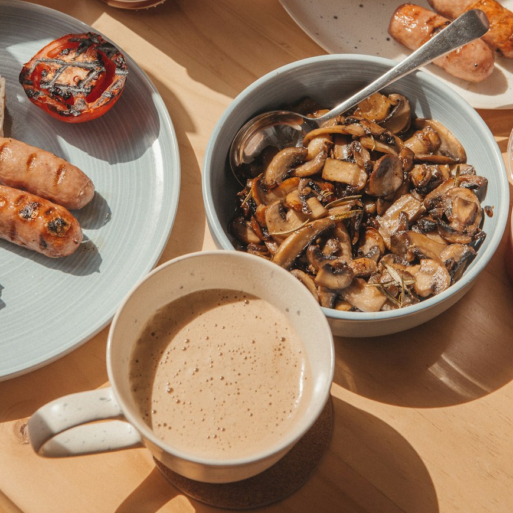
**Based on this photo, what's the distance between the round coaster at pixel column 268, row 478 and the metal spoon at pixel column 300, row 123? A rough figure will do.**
The round coaster at pixel column 268, row 478 and the metal spoon at pixel column 300, row 123 sit about 17 centimeters from each other.

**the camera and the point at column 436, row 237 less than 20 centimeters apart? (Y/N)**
N

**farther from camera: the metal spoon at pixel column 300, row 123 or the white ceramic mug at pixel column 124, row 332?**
Of the metal spoon at pixel column 300, row 123 and the white ceramic mug at pixel column 124, row 332, the camera is farther from the metal spoon.

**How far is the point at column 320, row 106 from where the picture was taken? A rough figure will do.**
The estimated depth of the point at column 320, row 106 from the camera is 55 centimeters.

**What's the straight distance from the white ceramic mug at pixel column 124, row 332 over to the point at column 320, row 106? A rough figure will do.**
Straight-line distance, the white ceramic mug at pixel column 124, row 332 to the point at column 320, row 106: 17 centimeters.

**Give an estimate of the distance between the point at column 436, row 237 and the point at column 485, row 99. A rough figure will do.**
The segment joining the point at column 436, row 237 and the point at column 485, row 99 has a length of 10 centimeters.

